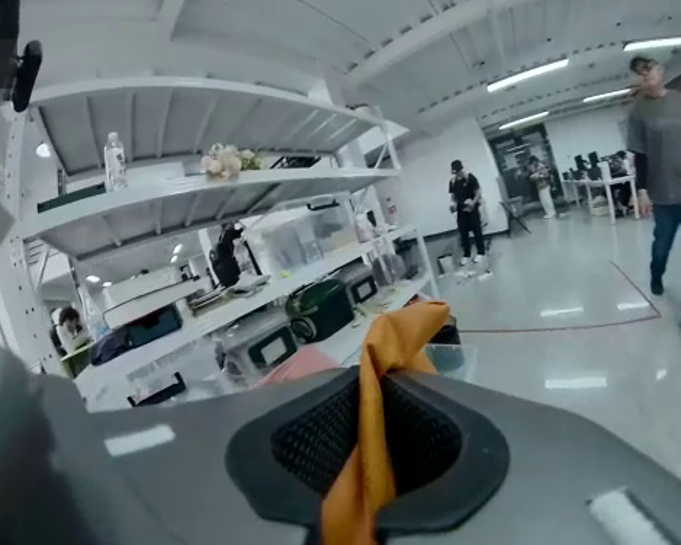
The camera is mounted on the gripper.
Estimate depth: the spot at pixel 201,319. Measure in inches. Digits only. 24.1
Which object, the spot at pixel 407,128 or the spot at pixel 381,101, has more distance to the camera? spot at pixel 407,128
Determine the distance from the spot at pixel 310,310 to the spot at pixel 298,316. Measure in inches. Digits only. 2.9
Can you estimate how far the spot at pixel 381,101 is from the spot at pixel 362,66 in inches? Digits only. 37.9
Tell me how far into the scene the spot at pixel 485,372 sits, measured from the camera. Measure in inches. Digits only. 46.0
